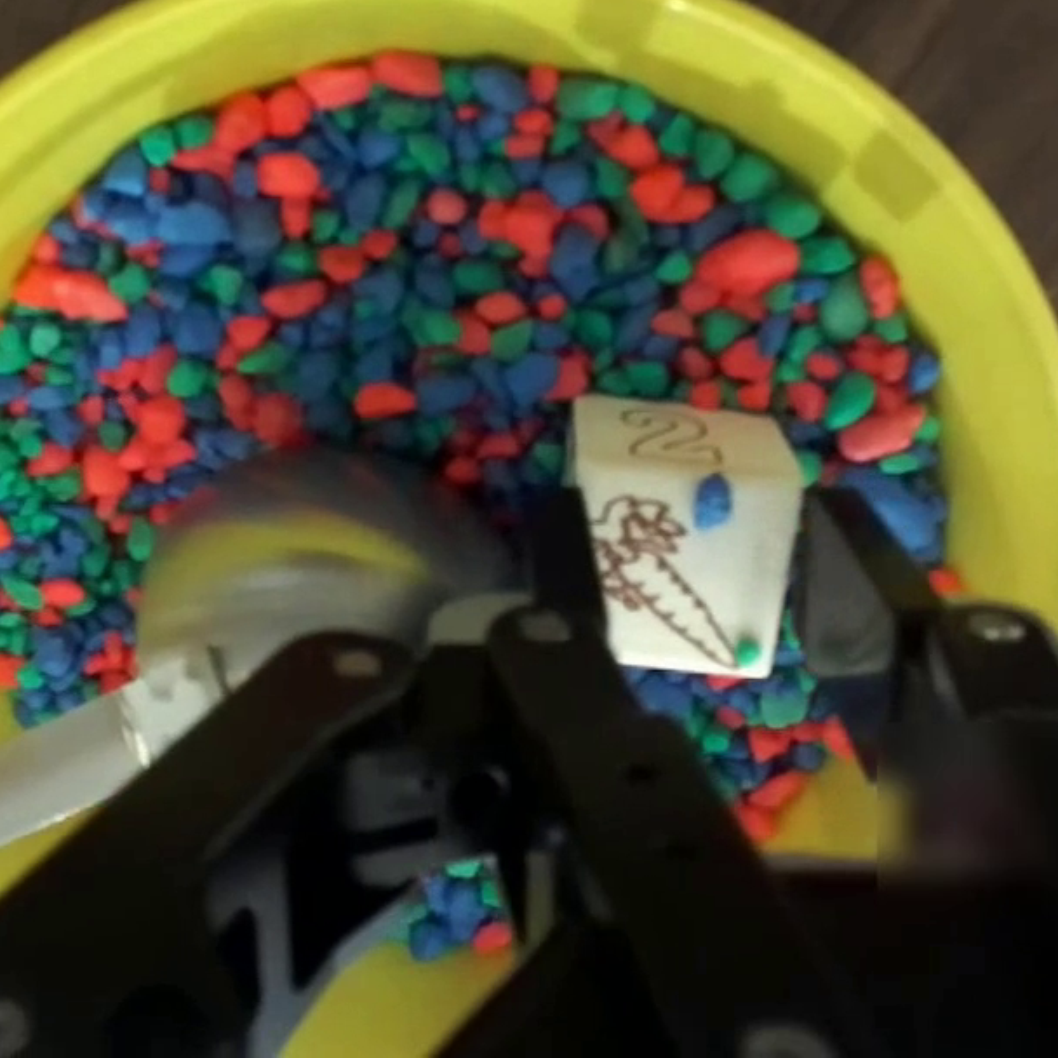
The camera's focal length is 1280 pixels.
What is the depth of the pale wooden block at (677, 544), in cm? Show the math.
Physical size ≈ 3.7 cm
Opposite edges: (664, 668), (693, 407)
Size in the image = √((693 − 664)² + (668 − 407)²) = 263 px
Distance from the camera = focal length × physical size ÷ size in the image = 1280 × 3.7 ÷ 263 = 18.0 cm
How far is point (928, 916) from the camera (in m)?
0.09
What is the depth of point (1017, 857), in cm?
9.3
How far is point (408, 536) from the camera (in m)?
0.18
